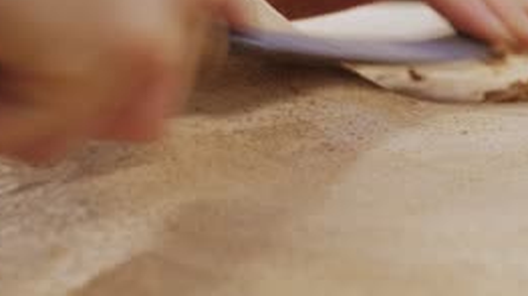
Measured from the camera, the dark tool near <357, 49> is 0.745 m away.
